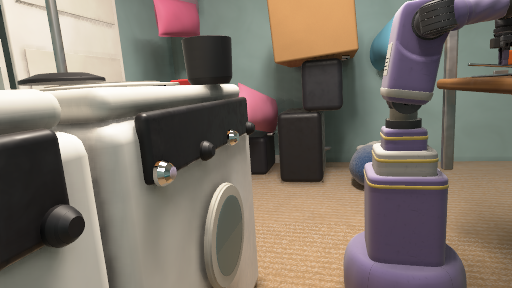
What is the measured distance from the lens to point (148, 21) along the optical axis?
321.8 centimetres

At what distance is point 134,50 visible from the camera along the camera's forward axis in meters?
2.986

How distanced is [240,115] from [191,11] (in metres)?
2.205

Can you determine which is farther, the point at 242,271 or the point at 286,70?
the point at 286,70

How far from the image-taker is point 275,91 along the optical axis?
136.37 inches

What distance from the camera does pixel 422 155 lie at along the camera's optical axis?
1.078 meters

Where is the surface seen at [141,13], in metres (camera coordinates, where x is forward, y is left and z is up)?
(3.106, 1.110, 1.265)

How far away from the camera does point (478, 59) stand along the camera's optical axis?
2.953 meters

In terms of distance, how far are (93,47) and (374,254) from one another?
2.204 meters

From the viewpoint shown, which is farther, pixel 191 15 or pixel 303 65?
pixel 191 15

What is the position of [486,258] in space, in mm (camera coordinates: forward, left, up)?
(1485, -1068, -531)

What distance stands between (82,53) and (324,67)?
1763mm

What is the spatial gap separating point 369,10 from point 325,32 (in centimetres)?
98.6

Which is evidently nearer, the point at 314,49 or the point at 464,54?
the point at 314,49

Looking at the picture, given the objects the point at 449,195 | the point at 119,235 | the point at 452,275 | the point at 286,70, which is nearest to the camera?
the point at 119,235

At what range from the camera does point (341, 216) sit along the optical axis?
2.056 meters

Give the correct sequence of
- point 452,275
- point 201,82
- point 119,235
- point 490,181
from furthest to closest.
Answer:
point 490,181 → point 452,275 → point 201,82 → point 119,235

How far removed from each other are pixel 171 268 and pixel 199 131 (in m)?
0.322

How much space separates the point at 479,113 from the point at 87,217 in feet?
11.509

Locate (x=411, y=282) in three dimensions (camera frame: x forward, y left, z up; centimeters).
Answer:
(106.4, -51.6, -46.0)

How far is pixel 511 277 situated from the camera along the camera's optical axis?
1337mm

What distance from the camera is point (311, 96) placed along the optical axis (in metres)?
2.627

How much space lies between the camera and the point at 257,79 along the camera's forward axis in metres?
3.487
